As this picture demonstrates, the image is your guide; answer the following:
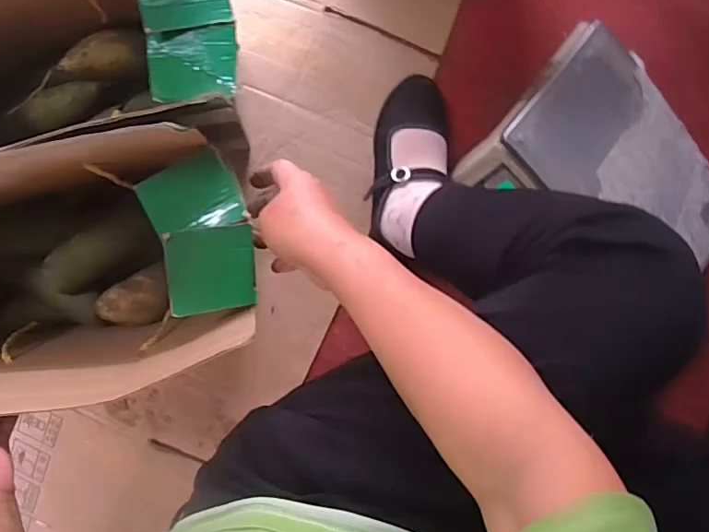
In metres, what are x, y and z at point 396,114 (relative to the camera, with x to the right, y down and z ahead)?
(0.058, -0.187, 0.686)

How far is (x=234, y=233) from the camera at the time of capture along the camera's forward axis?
1.389ft

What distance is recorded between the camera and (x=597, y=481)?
0.769ft

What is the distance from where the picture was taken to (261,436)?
1.282ft

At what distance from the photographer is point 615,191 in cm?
63.6

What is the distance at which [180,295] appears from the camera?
40.5cm

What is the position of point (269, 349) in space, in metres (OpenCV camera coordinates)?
(-0.107, 0.106, 0.707)

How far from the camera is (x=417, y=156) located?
0.65 metres

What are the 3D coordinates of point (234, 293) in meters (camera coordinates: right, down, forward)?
(-0.092, 0.021, 0.427)

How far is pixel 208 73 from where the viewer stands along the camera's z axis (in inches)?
16.36

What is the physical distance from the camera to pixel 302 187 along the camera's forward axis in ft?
1.32

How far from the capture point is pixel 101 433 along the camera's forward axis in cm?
68.6
